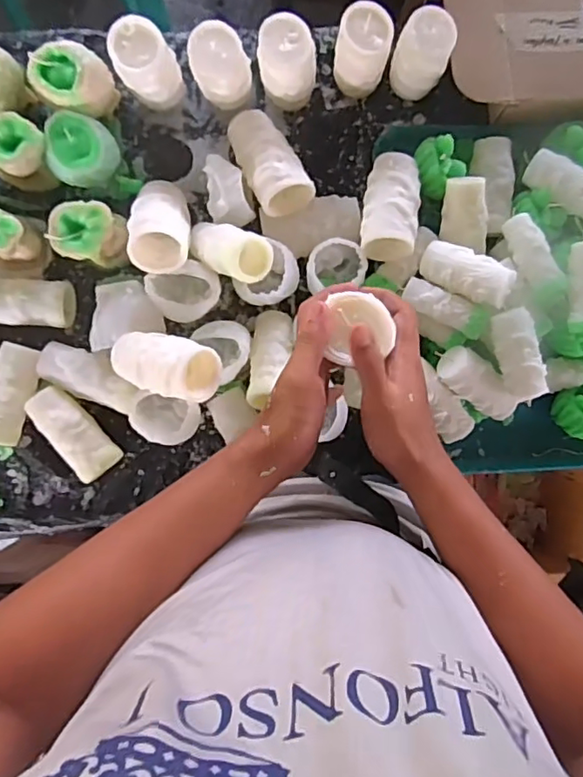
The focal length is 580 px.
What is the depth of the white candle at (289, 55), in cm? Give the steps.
Endpoints: (286, 12), (286, 110)
Physical size ≈ 11.3 cm
Size in pixels = 110 - 12 = 98 px
Distance = focal length × physical size / size in pixels = 580 × 11.3 / 98 = 66.9 cm
